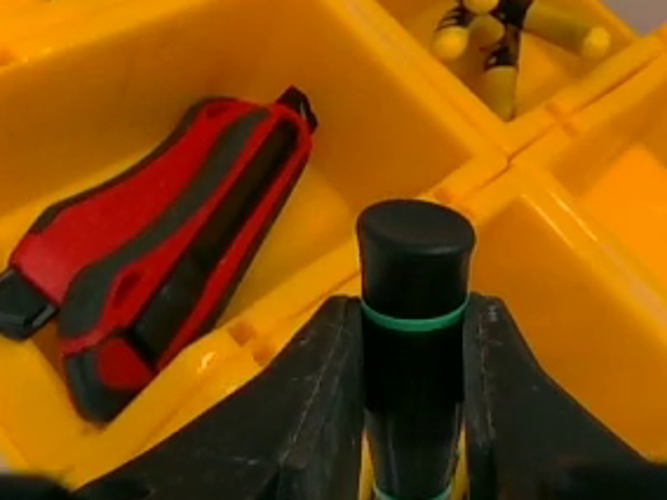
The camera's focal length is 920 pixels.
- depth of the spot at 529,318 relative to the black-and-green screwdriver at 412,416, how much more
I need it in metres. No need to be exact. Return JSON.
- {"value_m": 0.21}
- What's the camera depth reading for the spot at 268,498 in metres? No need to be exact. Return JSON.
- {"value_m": 0.07}
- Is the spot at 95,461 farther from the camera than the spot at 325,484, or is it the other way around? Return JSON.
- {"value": "spot at 95,461"}
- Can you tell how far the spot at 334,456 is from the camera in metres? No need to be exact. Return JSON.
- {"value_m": 0.10}
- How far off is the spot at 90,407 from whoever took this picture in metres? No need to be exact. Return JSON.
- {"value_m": 0.26}
